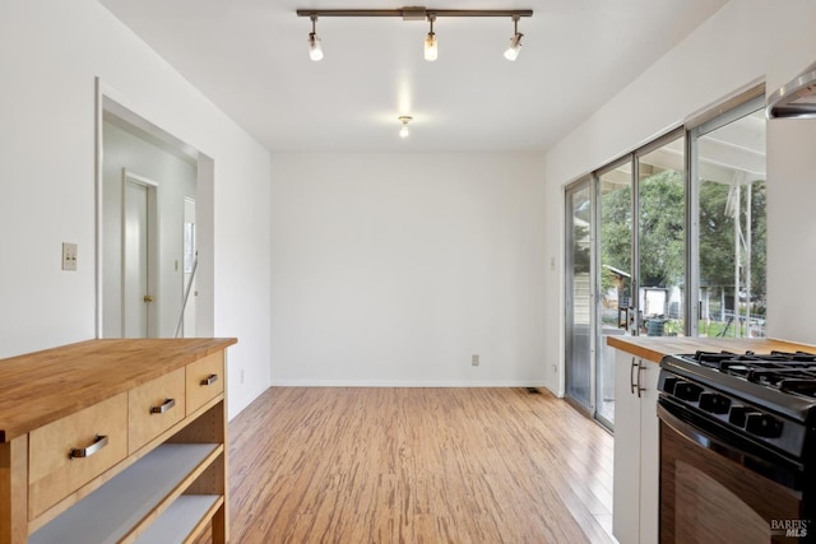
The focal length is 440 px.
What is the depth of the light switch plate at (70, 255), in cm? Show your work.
Edges: (69, 242), (68, 271)
True span ≈ 12.5 cm
Span in the image = √((69 - 68)² + (271 - 242)²) = 29 px
Distance = focal length · true span / span in the image = 440 · 12.5 / 29 = 189.7 cm
